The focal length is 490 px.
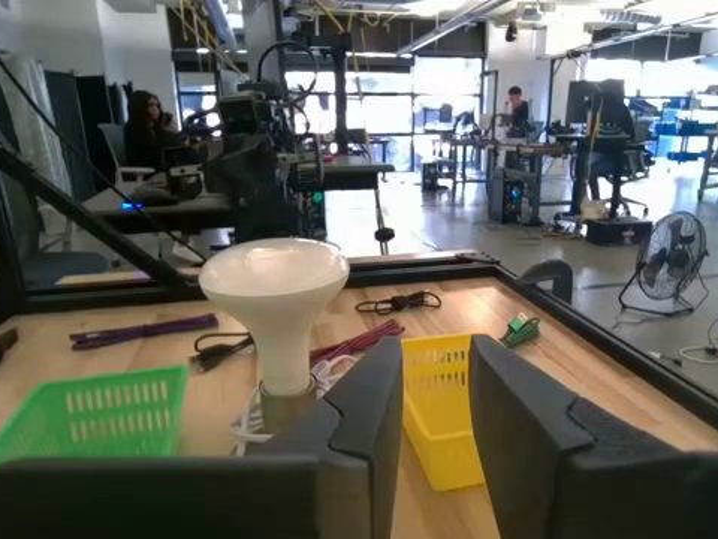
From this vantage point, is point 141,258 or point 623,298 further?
point 623,298

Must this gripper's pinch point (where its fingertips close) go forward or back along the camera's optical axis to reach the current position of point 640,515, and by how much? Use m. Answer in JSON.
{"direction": "back", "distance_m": 0.063}

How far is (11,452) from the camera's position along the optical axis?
0.335 m

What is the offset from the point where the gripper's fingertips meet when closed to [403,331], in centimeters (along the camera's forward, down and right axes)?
(49.8, 5.8, 3.8)

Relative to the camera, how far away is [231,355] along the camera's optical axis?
55.6 cm

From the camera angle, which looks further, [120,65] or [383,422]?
[120,65]

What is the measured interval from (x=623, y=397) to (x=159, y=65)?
478.2 centimetres

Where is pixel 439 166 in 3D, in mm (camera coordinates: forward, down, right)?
(5039, -1069, 841)

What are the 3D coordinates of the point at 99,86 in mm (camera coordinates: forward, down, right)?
(3953, -1445, -2039)

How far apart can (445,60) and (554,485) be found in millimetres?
5260

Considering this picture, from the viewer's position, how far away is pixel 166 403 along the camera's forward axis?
409 millimetres

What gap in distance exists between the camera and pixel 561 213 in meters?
4.303

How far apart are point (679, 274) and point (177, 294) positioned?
306.6cm

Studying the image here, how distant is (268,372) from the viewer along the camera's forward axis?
0.348 m

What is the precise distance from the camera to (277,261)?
324 mm

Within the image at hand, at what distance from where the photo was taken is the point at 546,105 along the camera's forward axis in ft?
16.013

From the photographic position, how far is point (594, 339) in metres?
0.552

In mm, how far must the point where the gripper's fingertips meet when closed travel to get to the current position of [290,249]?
235

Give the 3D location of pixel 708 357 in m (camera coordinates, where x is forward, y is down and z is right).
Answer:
(2.217, 0.423, 1.688)

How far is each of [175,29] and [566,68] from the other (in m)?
3.756

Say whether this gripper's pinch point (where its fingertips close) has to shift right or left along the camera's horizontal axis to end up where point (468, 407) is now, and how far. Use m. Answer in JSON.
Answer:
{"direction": "right", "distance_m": 0.083}

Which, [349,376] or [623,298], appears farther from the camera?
[623,298]

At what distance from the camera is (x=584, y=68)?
469.0 centimetres

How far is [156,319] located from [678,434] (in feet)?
2.001

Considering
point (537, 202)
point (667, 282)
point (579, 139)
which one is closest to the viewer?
point (667, 282)

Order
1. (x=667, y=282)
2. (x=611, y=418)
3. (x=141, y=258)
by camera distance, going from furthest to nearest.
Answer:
(x=667, y=282) → (x=141, y=258) → (x=611, y=418)

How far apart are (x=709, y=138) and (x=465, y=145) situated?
2.311 metres
